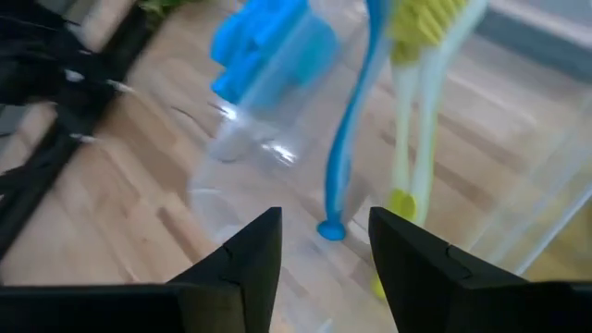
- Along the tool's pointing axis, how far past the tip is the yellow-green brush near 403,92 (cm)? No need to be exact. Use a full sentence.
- Projected onto the approach axis, the distance from the fingertips to the yellow-green brush near 403,92 comes to 16 cm.
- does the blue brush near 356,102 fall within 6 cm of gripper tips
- No.
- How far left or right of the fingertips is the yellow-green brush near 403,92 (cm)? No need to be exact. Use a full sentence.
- The lateral shift required before the jaws line up with the yellow-green brush near 403,92 is 7 cm to the right.
